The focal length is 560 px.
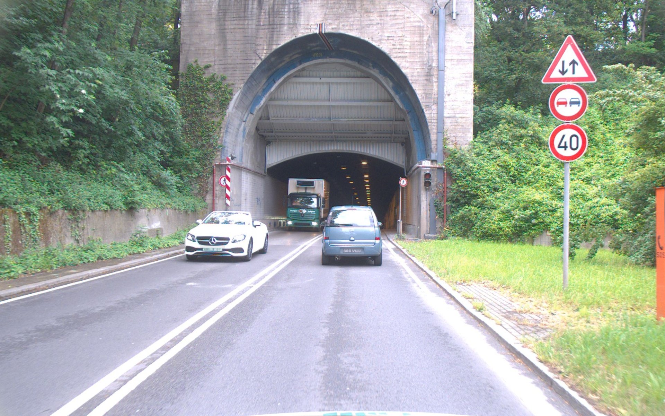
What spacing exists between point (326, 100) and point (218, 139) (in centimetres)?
760

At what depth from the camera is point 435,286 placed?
37.3ft

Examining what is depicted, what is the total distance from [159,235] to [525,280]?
1562 centimetres

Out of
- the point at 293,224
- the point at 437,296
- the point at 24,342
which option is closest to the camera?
the point at 24,342

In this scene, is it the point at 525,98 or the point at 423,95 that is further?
the point at 525,98

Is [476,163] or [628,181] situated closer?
[628,181]

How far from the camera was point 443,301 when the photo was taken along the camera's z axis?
9.50 metres

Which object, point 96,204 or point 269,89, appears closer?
point 96,204

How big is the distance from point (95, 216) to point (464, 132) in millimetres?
18378

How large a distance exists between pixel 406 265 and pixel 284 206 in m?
32.7

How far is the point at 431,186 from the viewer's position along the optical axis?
92.8 ft

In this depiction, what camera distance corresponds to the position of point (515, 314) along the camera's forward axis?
8078 mm

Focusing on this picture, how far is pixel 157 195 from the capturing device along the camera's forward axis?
23797 millimetres

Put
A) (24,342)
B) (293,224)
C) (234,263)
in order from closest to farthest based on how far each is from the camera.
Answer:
(24,342), (234,263), (293,224)

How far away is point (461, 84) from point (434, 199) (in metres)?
5.74

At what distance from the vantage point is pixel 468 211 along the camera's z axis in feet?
86.6

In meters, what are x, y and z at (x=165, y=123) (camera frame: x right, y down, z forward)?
(-8.67, -3.88, 28.09)

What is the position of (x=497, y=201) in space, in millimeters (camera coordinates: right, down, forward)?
(7200, -149, 25251)

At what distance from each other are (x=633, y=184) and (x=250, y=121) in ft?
73.8

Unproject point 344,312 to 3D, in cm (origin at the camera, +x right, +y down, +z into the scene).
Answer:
(9, 154, 835)

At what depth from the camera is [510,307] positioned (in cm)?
864

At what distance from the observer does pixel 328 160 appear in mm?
45070

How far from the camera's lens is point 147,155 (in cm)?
2581
